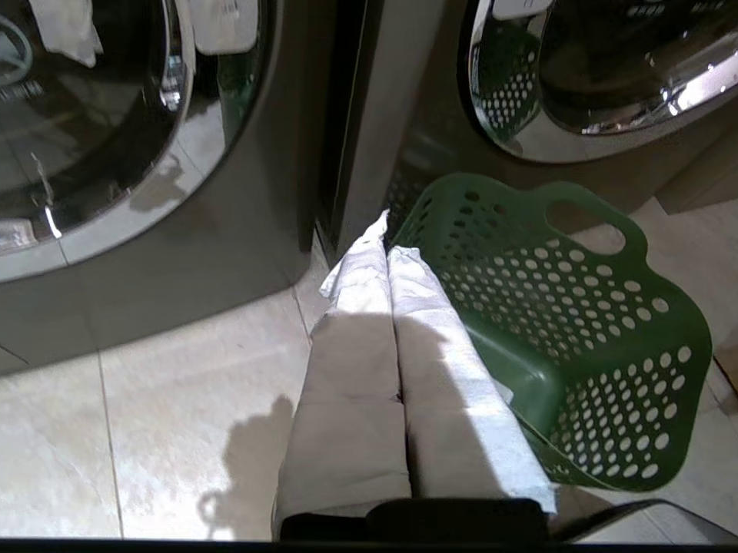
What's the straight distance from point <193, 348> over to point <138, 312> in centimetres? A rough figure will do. about 13 cm
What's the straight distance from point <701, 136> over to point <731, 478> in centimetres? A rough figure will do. about 57 cm
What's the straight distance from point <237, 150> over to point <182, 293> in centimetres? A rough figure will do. about 30 cm
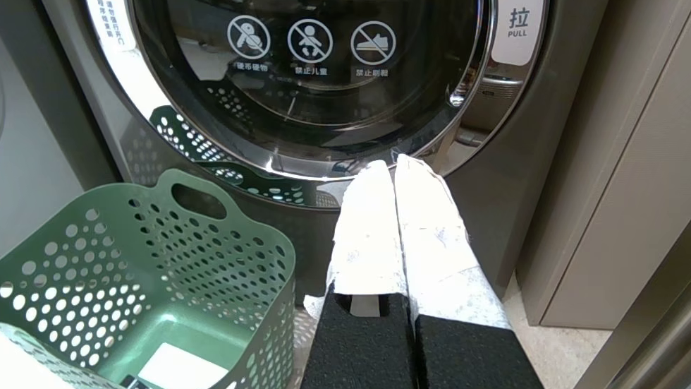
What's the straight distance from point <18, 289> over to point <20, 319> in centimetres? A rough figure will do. about 4 cm
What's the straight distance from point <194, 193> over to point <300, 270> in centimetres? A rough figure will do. about 25 cm
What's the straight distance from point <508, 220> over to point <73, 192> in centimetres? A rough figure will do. about 73 cm
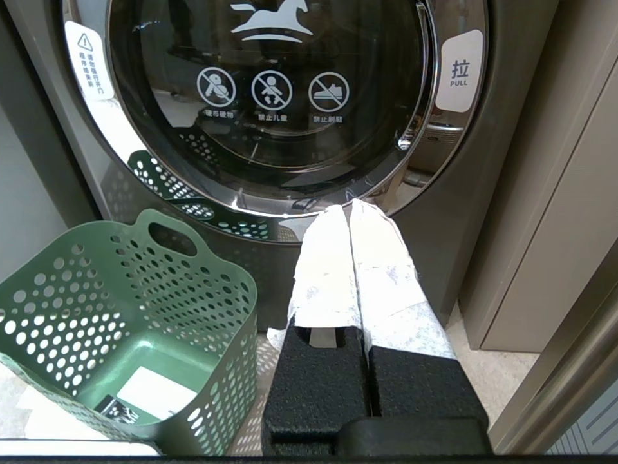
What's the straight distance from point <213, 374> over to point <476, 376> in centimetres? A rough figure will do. about 57 cm
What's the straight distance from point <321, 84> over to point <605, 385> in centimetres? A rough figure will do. about 44 cm
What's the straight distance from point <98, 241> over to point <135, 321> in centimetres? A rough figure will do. about 22 cm
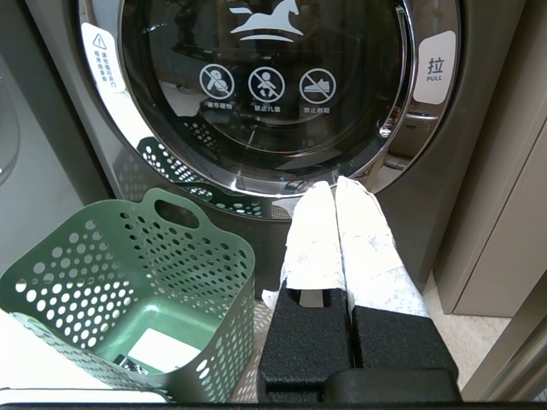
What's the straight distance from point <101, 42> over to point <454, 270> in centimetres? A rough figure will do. about 79 cm
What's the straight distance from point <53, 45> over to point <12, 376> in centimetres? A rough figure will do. about 70 cm
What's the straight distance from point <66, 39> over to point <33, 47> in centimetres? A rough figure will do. about 11 cm
